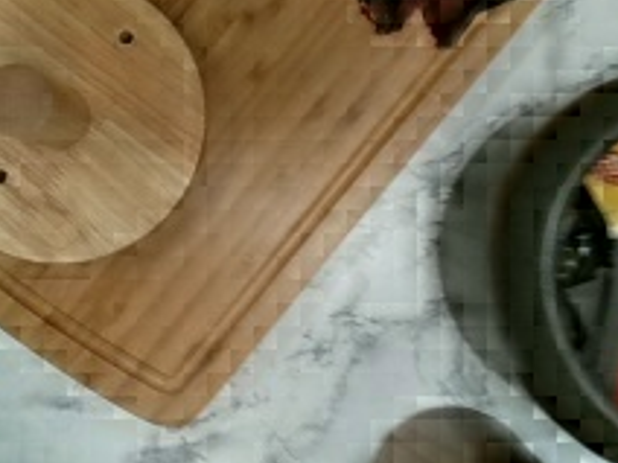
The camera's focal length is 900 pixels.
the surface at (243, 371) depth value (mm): 476
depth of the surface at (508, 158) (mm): 360
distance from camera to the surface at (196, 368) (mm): 458
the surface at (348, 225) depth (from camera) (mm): 458
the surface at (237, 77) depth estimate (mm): 454
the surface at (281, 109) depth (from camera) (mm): 455
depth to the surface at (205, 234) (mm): 456
